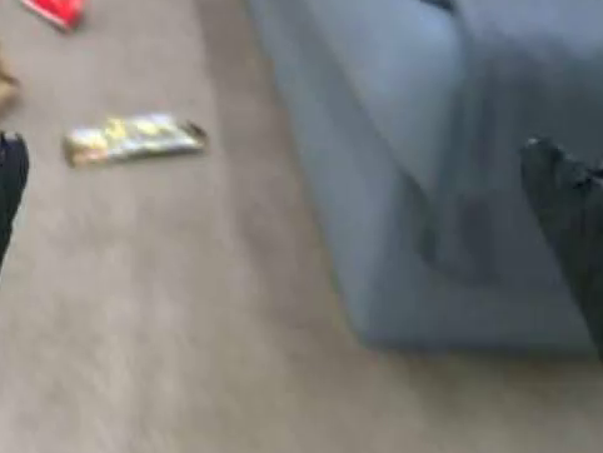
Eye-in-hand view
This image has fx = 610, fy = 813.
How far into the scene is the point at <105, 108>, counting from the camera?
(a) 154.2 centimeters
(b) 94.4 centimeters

(b) 94.4 centimeters

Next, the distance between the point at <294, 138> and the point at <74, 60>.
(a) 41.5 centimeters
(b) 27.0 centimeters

(a) 41.5 centimeters

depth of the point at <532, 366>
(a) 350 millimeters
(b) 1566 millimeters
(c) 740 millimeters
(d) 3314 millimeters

(c) 740 millimeters

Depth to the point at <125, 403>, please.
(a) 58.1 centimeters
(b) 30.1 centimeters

(a) 58.1 centimeters

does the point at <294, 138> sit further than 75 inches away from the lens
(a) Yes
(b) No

(b) No

